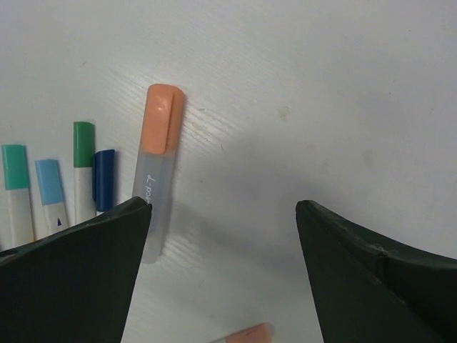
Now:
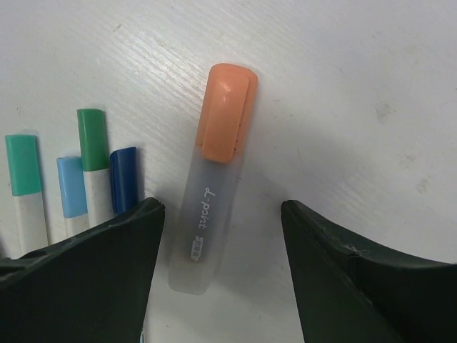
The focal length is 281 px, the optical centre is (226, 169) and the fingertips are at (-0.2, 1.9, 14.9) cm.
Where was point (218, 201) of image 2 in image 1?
[159, 185]
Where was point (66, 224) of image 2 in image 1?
[44, 210]
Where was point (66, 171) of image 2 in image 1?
[43, 170]
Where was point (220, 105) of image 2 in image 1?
[155, 113]
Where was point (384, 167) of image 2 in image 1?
[291, 154]
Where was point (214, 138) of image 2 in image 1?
[151, 137]
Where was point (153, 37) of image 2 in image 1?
[108, 69]
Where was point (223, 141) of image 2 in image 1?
[157, 139]
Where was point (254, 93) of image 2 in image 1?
[182, 104]
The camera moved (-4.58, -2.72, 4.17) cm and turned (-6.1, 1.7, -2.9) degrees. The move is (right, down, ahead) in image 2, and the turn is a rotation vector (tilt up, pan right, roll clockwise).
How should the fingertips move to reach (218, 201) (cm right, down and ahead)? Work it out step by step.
Same point in image 1: (159, 185)
Lens distortion: small
With the camera's turn undone = (159, 185) rotated by (6.1, -1.7, 2.9) degrees = (150, 151)
Disparity in x = 150 − 218 = -68 px
Pixels from centre = 150 − 226 = -76 px
Depth = (focal length × move right − pixels from centre × move ahead) ÷ disparity = (281 × (-4.58) − (-76) × 4.17) ÷ (-68) = (-1286.98 − (-316.92)) ÷ (-68) = -970.06 ÷ (-68) = 14.3 cm
Right of the camera = (x − centre x) × depth ÷ focal length = (218 − 226) × 14.3 ÷ 281 = -0.4 cm
Down from the camera = (y − centre y) × depth ÷ focal length = (201 − 169) × 14.3 ÷ 281 = 1.6 cm
Offset = (right, down, depth) − fingertips = (-0.4, 1.6, 14.3) − (-0.2, 1.9, 14.9) = (-0.2, -0.3, -0.6) cm
Would the fingertips close on that exact spot? yes
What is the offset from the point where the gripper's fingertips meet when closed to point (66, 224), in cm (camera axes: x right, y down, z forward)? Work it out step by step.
Same point in image 1: (44, 210)
Lens distortion: small
With the camera's turn undone = (44, 210) rotated by (6.1, -1.7, 2.9) degrees = (32, 171)
Disparity in y = 171 − 224 = -53 px
Pixels from centre = 171 − 169 = 2 px
Depth = (focal length × move down − pixels from centre × move ahead) ÷ disparity = (281 × (-2.72) − 2 × 4.17) ÷ (-53) = (-764.32 − 8.34) ÷ (-53) = -772.66 ÷ (-53) = 14.6 cm
Right of the camera = (x − centre x) × depth ÷ focal length = (66 − 226) × 14.6 ÷ 281 = -8.3 cm
Down from the camera = (y − centre y) × depth ÷ focal length = (224 − 169) × 14.6 ÷ 281 = 2.9 cm
Offset = (right, down, depth) − fingertips = (-8.3, 2.9, 14.6) − (-0.2, 1.9, 14.9) = (-8.1, 1.0, -0.3) cm
Would the fingertips close on that exact spot? no
